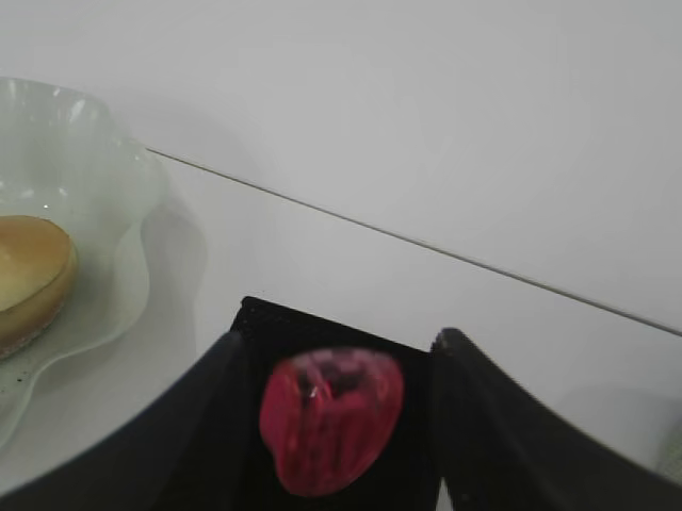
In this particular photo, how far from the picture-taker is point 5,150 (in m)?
0.300

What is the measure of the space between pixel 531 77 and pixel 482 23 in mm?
71

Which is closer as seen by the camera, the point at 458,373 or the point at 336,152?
the point at 458,373

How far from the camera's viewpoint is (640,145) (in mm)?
355

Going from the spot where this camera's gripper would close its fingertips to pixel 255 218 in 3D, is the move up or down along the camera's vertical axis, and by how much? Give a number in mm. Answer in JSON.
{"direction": "up", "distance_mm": 35}

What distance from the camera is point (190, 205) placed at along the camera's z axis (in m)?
0.320

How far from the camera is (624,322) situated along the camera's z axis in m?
0.284

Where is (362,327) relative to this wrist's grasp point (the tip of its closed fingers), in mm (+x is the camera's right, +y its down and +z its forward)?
(12, 24, 158)

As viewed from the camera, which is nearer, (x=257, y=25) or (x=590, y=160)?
(x=590, y=160)

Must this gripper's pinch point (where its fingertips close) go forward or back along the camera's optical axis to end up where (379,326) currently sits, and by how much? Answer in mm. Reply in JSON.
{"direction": "forward", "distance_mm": 159}

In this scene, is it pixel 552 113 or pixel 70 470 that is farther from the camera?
pixel 552 113

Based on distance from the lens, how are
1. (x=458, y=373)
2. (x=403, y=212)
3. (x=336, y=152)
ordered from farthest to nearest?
(x=336, y=152), (x=403, y=212), (x=458, y=373)

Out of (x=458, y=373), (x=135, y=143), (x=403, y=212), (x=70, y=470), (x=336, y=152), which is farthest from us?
(x=336, y=152)

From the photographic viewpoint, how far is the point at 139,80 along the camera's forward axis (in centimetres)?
38.0

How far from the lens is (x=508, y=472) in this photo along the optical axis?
0.239 ft

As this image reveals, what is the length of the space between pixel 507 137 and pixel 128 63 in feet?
0.916

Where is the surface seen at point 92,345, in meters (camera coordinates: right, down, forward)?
(-0.101, 0.045, 0.213)

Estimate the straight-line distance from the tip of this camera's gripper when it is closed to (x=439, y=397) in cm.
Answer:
2.6

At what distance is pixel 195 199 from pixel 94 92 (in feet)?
0.412

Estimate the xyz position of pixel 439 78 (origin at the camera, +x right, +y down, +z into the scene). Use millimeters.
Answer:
(72, -117, 389)

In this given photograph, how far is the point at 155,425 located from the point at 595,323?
0.862ft

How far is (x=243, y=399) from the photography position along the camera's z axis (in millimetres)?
108

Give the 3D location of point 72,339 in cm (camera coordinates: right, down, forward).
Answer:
(-13.7, 5.3, 26.7)

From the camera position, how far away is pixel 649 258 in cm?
30.7

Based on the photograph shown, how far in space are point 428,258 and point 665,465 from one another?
0.485 feet

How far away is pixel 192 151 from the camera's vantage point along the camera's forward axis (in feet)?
1.133

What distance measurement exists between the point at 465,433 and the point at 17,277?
0.685 feet
